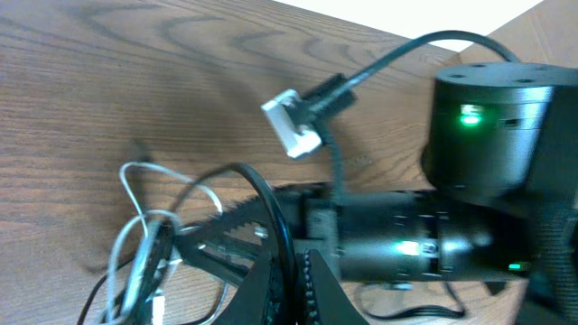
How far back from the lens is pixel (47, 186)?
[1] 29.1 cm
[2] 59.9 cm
1
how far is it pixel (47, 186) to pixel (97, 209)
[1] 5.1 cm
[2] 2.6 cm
1
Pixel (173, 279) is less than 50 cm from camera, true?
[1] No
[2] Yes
2
